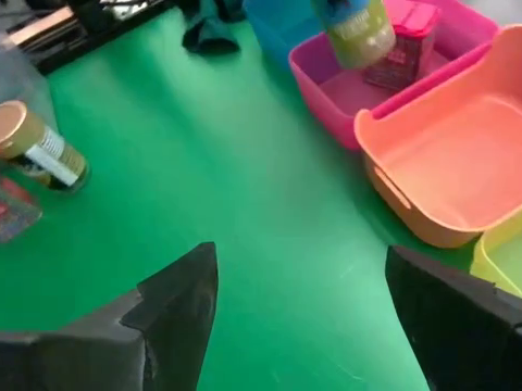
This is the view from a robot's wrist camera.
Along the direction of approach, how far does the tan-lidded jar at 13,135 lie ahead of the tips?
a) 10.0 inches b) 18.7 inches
a
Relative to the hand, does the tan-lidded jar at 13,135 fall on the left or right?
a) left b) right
a
